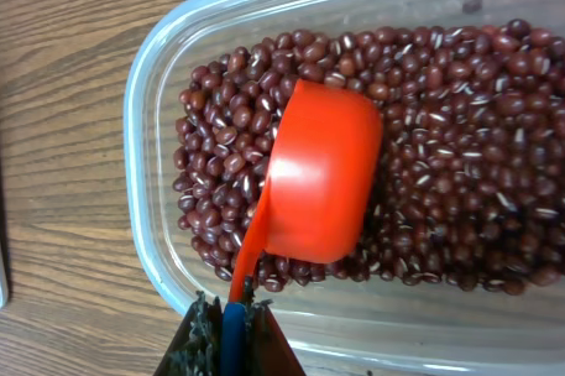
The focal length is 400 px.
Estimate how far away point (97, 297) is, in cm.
25.7
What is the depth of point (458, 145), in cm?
13.5
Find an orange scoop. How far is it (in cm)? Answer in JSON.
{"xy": [307, 223], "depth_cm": 12.0}
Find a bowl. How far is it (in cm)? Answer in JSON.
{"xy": [556, 334], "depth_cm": 15.5}
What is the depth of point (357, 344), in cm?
18.7
